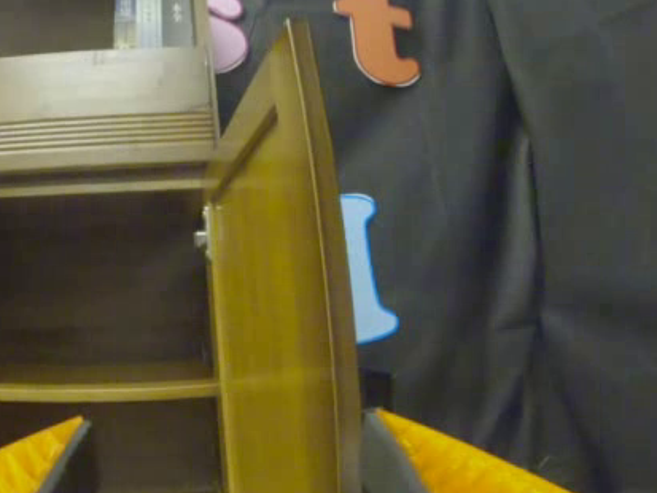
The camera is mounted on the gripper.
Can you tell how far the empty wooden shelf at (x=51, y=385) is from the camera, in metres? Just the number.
0.430
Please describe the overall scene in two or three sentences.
A brown wooden cabinet stands on the left with its door open, revealing dark interior compartments. Behind it hangs dark fabric with colourful letter-shaped decorations. Orange-tipped gripper fingers are visible along the lower edge of the view.
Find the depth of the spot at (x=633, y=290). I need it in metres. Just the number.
0.816
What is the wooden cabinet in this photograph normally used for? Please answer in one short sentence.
It is normally used for storing items.
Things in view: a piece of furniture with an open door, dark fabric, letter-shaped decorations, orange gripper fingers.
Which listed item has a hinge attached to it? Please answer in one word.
Furniture
